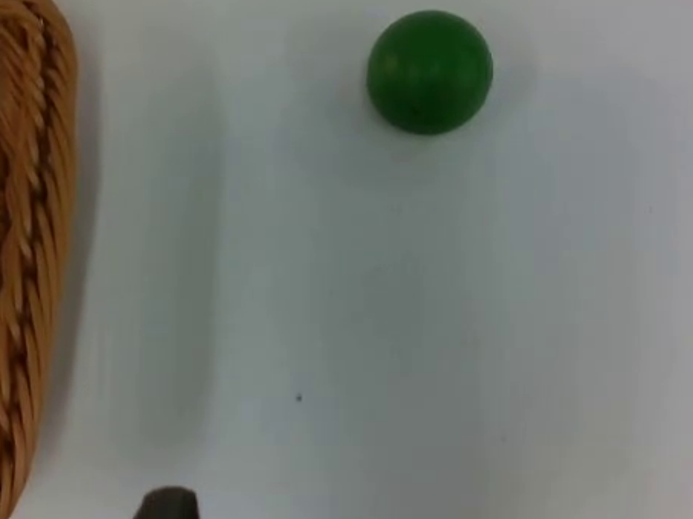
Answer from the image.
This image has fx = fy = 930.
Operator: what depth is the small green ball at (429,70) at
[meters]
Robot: The depth is 0.328 meters.
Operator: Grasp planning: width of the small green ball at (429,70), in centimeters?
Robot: The small green ball at (429,70): about 4.4 centimeters.
